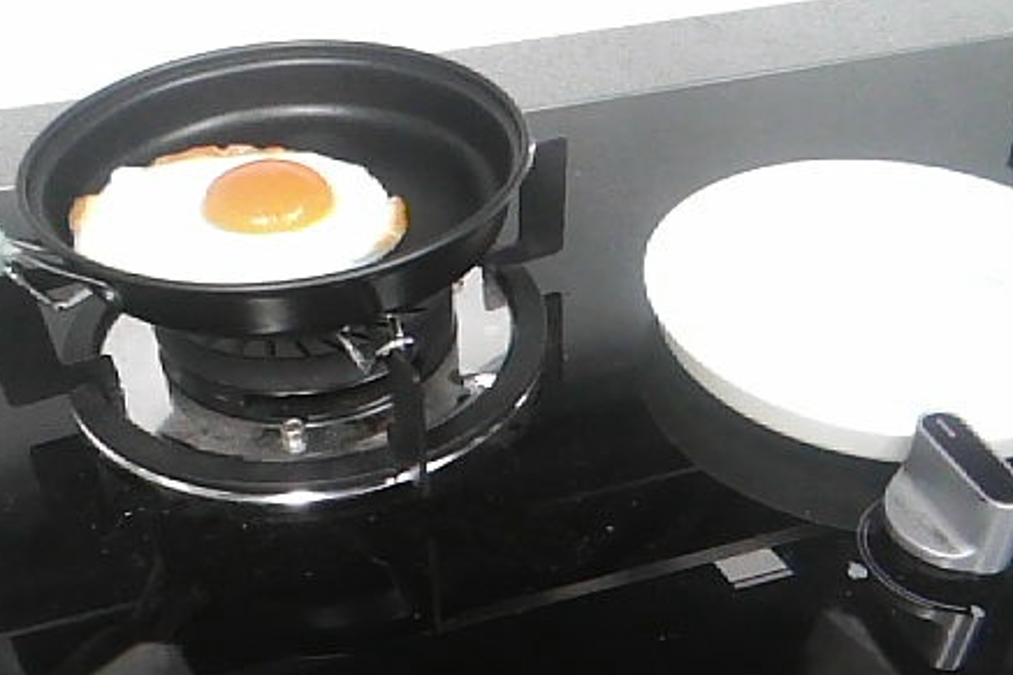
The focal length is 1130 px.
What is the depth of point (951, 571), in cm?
33.4
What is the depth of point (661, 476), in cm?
38.1
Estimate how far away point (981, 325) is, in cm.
42.7
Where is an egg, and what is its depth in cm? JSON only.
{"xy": [209, 214], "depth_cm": 37.0}
